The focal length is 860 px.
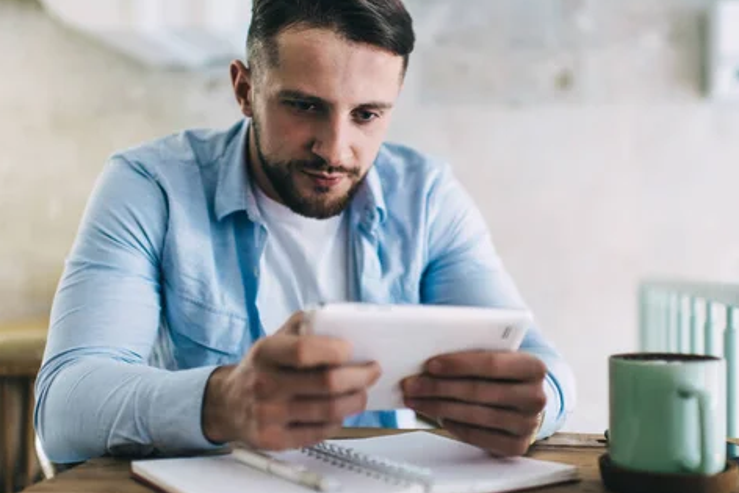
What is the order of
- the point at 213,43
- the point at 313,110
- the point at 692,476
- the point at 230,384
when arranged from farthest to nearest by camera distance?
the point at 213,43 > the point at 313,110 > the point at 230,384 > the point at 692,476

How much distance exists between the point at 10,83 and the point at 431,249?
2.82m

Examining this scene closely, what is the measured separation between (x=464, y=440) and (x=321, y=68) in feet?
2.06

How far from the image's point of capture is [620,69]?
11.0 feet

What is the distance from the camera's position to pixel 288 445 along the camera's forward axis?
2.66 feet

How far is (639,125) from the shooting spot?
334 centimetres

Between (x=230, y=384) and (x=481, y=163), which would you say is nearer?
(x=230, y=384)

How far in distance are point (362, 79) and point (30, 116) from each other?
9.24 ft

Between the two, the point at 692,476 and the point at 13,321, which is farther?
the point at 13,321

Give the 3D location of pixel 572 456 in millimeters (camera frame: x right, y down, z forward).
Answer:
(221, 229, 936)

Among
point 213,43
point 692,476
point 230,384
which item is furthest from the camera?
point 213,43

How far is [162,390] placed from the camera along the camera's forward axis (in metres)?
0.94

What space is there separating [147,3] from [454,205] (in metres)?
1.86

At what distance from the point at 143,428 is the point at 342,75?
2.01 feet

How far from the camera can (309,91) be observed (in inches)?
51.3

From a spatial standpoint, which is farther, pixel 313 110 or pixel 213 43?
pixel 213 43

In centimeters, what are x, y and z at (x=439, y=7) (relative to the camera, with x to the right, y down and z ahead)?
(28, -96, 345)

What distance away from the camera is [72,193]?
3686mm

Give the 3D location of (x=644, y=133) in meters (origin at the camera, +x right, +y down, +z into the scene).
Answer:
(1.07, -0.44, 3.34)

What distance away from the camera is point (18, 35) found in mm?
3710

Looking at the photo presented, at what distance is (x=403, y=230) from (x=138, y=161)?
453 mm

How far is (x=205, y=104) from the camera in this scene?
3588 millimetres

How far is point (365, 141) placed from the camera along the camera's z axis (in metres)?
1.37
